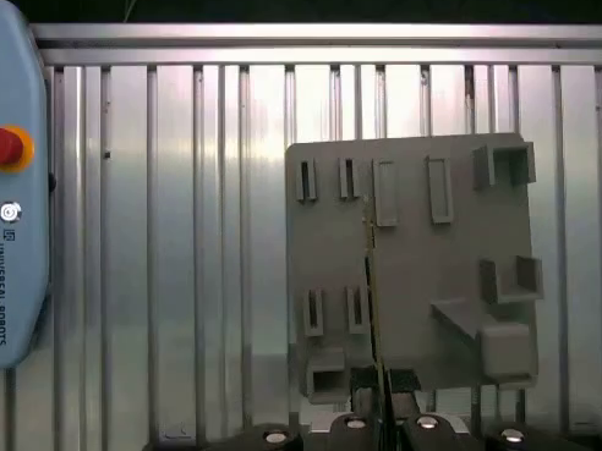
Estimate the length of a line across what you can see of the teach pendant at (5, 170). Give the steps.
Real size ≈ 29.1 cm
Opposite edges: (5, 0), (5, 368)
Size in pixels = 368 − 0 = 368 px
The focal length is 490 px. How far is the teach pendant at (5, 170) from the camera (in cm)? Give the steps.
Distance from the camera = focal length × real size ÷ size in pixels = 490 × 29.1 ÷ 368 = 38.7 cm
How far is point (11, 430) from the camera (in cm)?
40.6
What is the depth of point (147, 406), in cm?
40.8
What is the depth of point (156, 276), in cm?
41.3
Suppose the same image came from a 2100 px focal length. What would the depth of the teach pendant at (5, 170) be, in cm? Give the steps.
Distance from the camera = focal length × real size ÷ size in pixels = 2100 × 29.1 ÷ 368 = 166.1 cm
